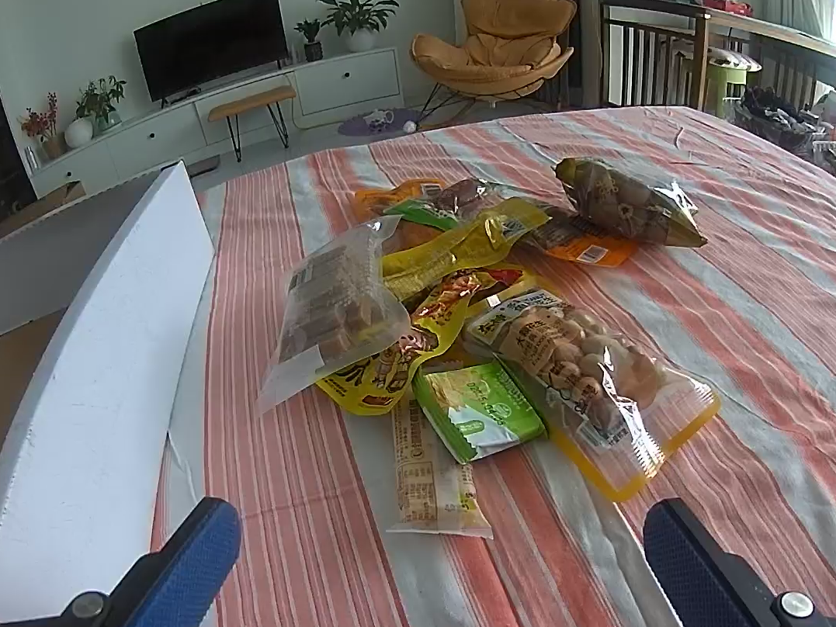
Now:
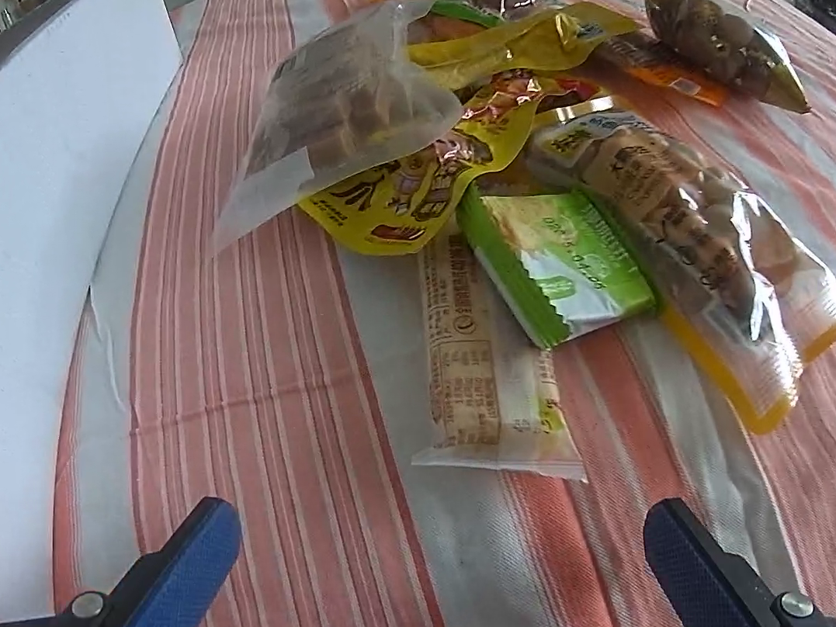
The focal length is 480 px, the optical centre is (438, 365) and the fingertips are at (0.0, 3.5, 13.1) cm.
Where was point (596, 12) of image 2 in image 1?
[520, 206]
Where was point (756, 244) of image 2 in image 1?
[619, 376]
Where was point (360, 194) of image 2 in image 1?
[355, 374]
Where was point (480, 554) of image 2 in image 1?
[430, 587]
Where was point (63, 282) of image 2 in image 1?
[151, 426]
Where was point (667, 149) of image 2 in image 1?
[560, 319]
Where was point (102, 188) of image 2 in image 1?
[169, 360]
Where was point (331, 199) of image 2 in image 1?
[336, 378]
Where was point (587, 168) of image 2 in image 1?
[502, 342]
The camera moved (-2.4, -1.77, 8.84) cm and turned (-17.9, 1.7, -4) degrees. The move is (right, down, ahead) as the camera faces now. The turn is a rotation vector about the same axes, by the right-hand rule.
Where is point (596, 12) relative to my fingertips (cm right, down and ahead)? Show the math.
In image 1: (520, 206)
Lens distortion: too large to triangulate
Depth by eye ≈ 19.4 cm
Right of the camera ≈ 8.4 cm
Down from the camera ≈ -18.9 cm
Offset = (right, down, depth) − fingertips = (8.4, -18.9, 19.4) − (0.0, 3.5, 13.1) = (8.4, -22.4, 6.3) cm
Between the fingers? no
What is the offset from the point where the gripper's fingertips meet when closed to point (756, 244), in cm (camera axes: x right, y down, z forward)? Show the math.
In image 1: (619, 376)
Lens distortion: too large to triangulate
Depth by eye ≈ 13.7 cm
Right of the camera ≈ 11.1 cm
Down from the camera ≈ -4.3 cm
Offset = (right, down, depth) − fingertips = (11.1, -4.3, 13.7) − (0.0, 3.5, 13.1) = (11.1, -7.8, 0.6) cm
Between the fingers? no
